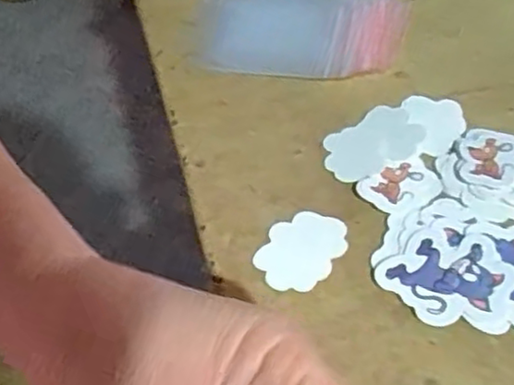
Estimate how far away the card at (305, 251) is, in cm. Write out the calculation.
Edges: (255, 251), (345, 251)
Real size ≈ 4.6 cm
Size in the image = 345 - 255 = 90 px
Focal length ≈ 660 px
Depth = focal length × real size / size in the image = 660 × 4.6 / 90 = 33.7 cm
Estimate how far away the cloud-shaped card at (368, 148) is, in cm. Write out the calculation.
Edges: (327, 169), (418, 124)
Real size ≈ 5.7 cm
Size in the image = √((418 - 327)² + (169 - 124)²) = 102 px
Depth = focal length × real size / size in the image = 660 × 5.7 / 102 = 36.9 cm
